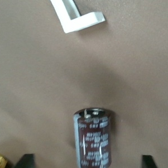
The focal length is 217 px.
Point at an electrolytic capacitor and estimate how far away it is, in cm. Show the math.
Position in the image: (93, 139)
Edge pixels: (75, 140), (110, 140)
Span in pixels = 110 - 75 = 35 px
Real span ≈ 2.8 cm
Depth = focal length × real span / span in pixels = 217 × 2.8 / 35 = 17.4 cm
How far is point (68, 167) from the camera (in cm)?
21.0
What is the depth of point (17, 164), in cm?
13.6
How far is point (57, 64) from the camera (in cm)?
18.7
